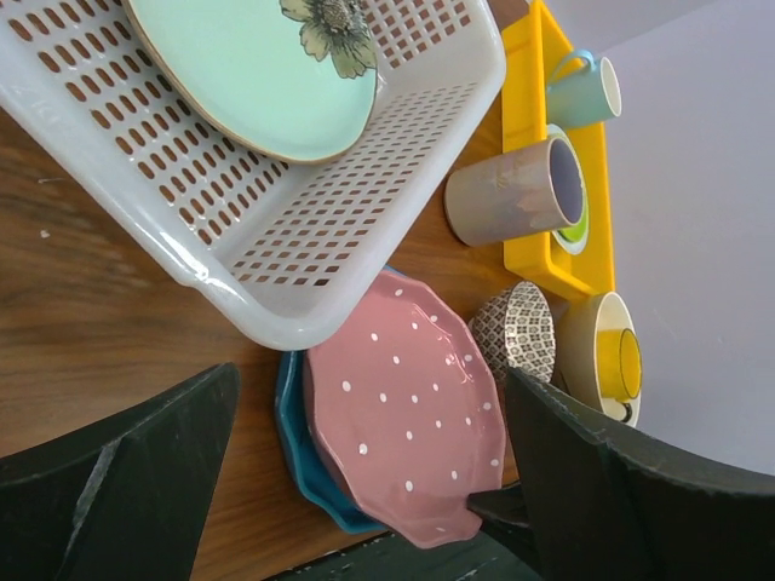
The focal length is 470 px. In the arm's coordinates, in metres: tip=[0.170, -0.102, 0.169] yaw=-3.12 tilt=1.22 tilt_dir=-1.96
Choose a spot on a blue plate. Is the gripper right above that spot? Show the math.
Blue plate: pixel (316, 484)
Going straight down, the gripper lands at: (154, 377)
Gap right in the image: about 0.102 m
Gap up in the image: about -0.068 m
Image right, in the arm's axes = (cos(yaw), sin(yaw)) = (cos(-3.12), sin(-3.12)) = (-1.000, -0.022)
Image up, in the arm's axes = (-sin(yaw), cos(yaw)) = (0.022, -1.000)
Move = gap right * image right + gap up * image up = 0.102 * (-1.000, -0.022) + (-0.068) * (0.022, -1.000) = (-0.103, 0.066) m
Target = tip + move = (0.170, -0.102) + (-0.103, 0.066) = (0.067, -0.036) m
Length of the move = sqrt((-0.103)^2 + 0.066^2) = 0.122 m
Lined up (within 0.02 m)? 0.122 >= 0.02, so no
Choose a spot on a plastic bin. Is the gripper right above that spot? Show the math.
Plastic bin: pixel (283, 242)
Going straight down, the gripper lands at: (154, 377)
Gap right in the image: about 0.051 m
Gap up in the image: about 0.079 m
Image right, in the arm's axes = (cos(yaw), sin(yaw)) = (cos(-3.12), sin(-3.12)) = (-1.000, -0.022)
Image up, in the arm's axes = (-sin(yaw), cos(yaw)) = (0.022, -1.000)
Move = gap right * image right + gap up * image up = 0.051 * (-1.000, -0.022) + 0.079 * (0.022, -1.000) = (-0.049, -0.080) m
Target = tip + move = (0.170, -0.102) + (-0.049, -0.080) = (0.121, -0.182) m
Length of the move = sqrt((-0.049)^2 + (-0.080)^2) = 0.094 m
Lined up (within 0.02 m)? 0.094 >= 0.02, so no
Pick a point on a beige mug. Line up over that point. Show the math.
Beige mug: pixel (523, 193)
Going straight down, the gripper lands at: (154, 377)
Gap right in the image: about 0.271 m
Gap up in the image: about 0.167 m
Image right, in the arm's axes = (cos(yaw), sin(yaw)) = (cos(-3.12), sin(-3.12)) = (-1.000, -0.022)
Image up, in the arm's axes = (-sin(yaw), cos(yaw)) = (0.022, -1.000)
Move = gap right * image right + gap up * image up = 0.271 * (-1.000, -0.022) + 0.167 * (0.022, -1.000) = (-0.267, -0.173) m
Target = tip + move = (0.170, -0.102) + (-0.267, -0.173) = (-0.097, -0.275) m
Length of the move = sqrt((-0.267)^2 + (-0.173)^2) = 0.318 m
Already lined up (within 0.02 m)? 0.318 >= 0.02, so no
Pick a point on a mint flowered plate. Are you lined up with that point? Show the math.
Mint flowered plate: pixel (279, 72)
Going straight down, the gripper lands at: (154, 377)
Gap right in the image: about 0.059 m
Gap up in the image: about 0.212 m
Image right, in the arm's axes = (cos(yaw), sin(yaw)) = (cos(-3.12), sin(-3.12)) = (-1.000, -0.022)
Image up, in the arm's axes = (-sin(yaw), cos(yaw)) = (0.022, -1.000)
Move = gap right * image right + gap up * image up = 0.059 * (-1.000, -0.022) + 0.212 * (0.022, -1.000) = (-0.054, -0.213) m
Target = tip + move = (0.170, -0.102) + (-0.054, -0.213) = (0.116, -0.315) m
Length of the move = sqrt((-0.054)^2 + (-0.213)^2) = 0.220 m
Lined up (within 0.02 m)? 0.220 >= 0.02, so no
